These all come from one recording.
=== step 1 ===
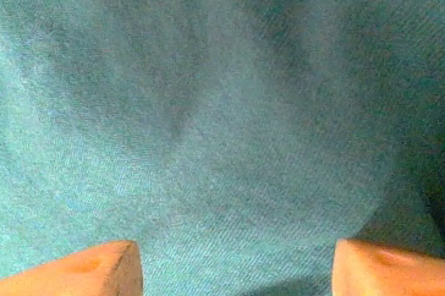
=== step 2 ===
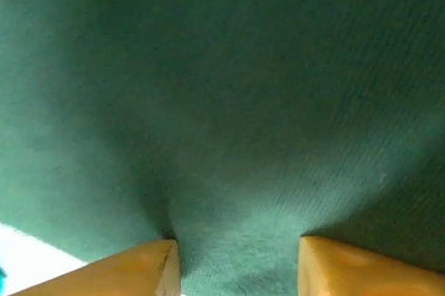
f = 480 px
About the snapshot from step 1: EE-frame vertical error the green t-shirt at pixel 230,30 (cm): up by 4
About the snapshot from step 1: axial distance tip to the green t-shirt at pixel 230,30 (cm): 2
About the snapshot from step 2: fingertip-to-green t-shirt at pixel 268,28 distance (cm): 5
